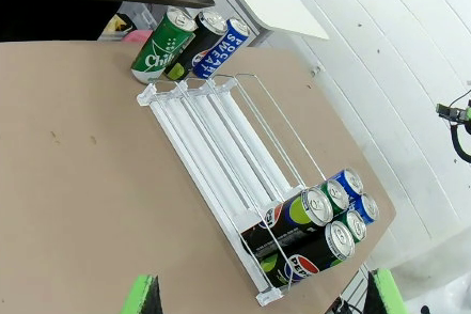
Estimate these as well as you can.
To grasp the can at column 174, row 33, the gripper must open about 4.9 cm.
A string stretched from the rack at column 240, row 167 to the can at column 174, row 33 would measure 25.5 cm.
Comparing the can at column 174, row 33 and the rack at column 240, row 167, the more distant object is the rack.
